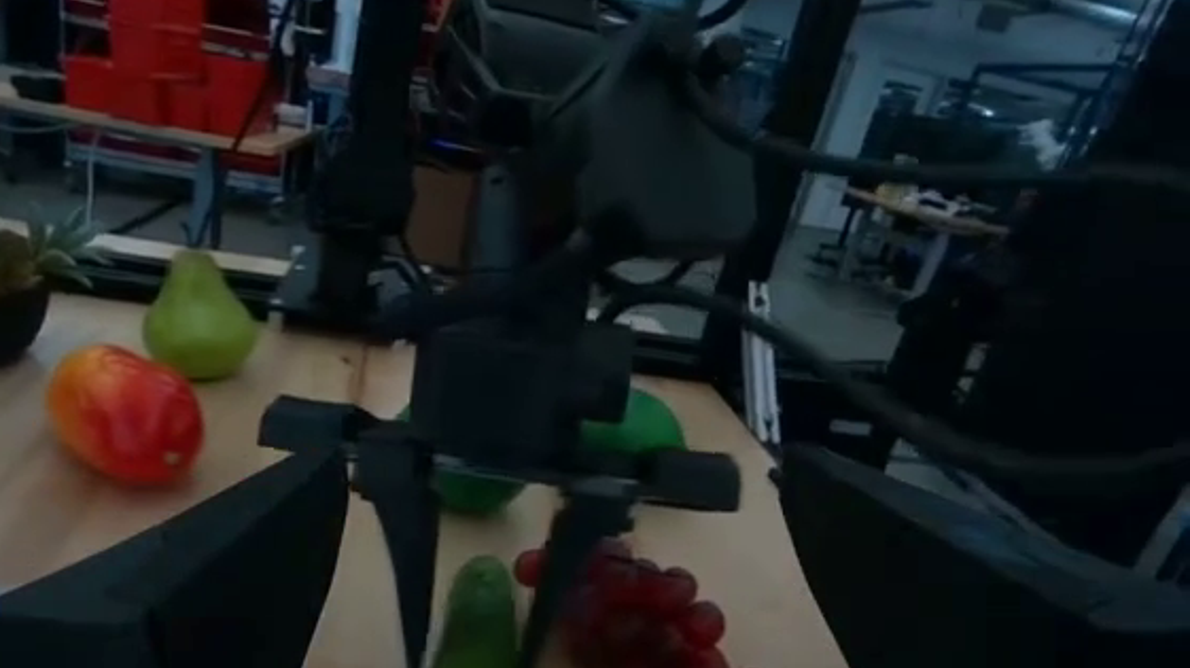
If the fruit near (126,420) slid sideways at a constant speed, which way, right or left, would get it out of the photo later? right
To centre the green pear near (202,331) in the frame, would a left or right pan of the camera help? left
